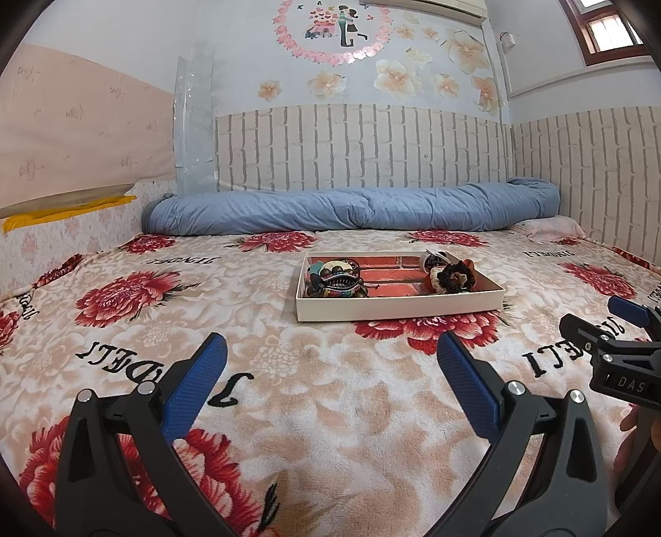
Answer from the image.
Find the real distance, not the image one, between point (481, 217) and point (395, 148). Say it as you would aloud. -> Sixty-two centimetres
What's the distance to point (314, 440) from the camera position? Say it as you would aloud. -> Sixteen centimetres
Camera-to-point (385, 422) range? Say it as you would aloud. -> Eighteen centimetres
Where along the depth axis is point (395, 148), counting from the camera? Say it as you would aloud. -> One hundred twenty-seven centimetres
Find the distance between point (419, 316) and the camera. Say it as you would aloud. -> Thirty-five centimetres
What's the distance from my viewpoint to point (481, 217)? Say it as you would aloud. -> Ninety-one centimetres
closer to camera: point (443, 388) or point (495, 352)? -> Point (443, 388)
